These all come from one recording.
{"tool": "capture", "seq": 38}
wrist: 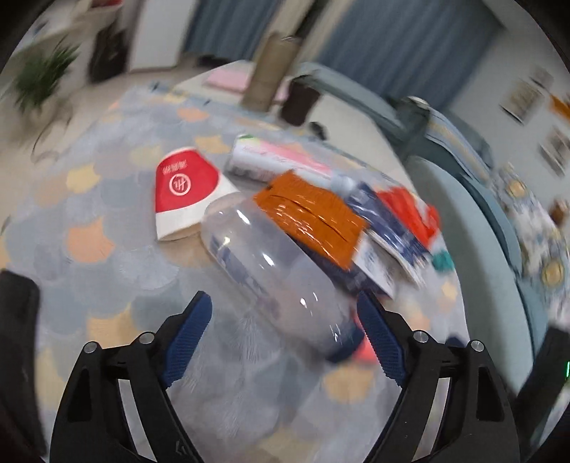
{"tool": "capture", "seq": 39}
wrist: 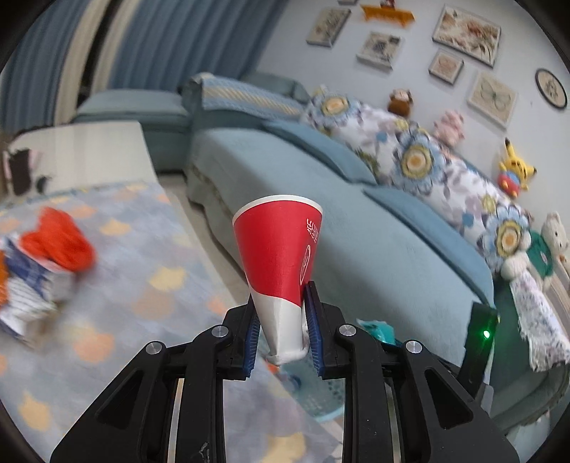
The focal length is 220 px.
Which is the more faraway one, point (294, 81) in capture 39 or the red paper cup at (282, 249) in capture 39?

I'd go with point (294, 81) in capture 39.

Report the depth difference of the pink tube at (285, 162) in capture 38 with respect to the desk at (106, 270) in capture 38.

The pink tube at (285, 162) in capture 38 is 11.0 cm farther back.

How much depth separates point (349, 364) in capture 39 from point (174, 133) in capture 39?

Point (174, 133) in capture 39 is farther by 95.8 cm.

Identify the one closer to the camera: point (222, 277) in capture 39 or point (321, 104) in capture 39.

Looks like point (222, 277) in capture 39.

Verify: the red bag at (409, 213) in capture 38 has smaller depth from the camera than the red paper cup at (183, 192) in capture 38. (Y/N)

N.

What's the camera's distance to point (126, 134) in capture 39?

Roughly 60.6 cm from the viewpoint.

